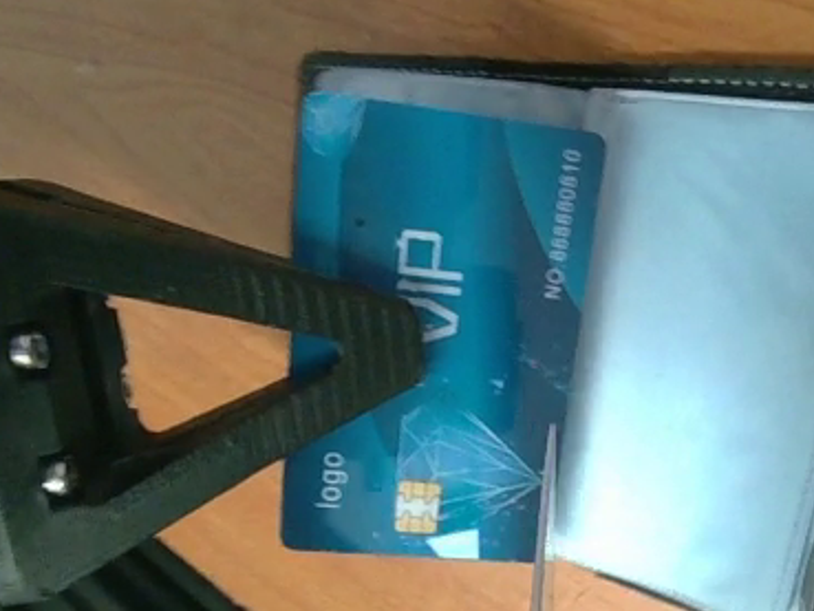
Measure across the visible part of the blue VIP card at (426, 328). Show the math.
Physical span ~ 8.2 cm
Opposite edges: (396, 553), (456, 113)
Span in the image = sqrt((456 - 396)**2 + (553 - 113)**2) = 444 px
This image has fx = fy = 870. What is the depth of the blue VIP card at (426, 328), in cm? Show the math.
Distance = focal length * physical span / span in the image = 870 * 8.2 / 444 = 16.1 cm
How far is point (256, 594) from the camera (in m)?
0.264
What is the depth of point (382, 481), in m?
0.164
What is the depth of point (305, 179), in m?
0.148
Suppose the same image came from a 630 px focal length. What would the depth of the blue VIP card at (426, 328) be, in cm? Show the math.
Distance = focal length * physical span / span in the image = 630 * 8.2 / 444 = 11.6 cm
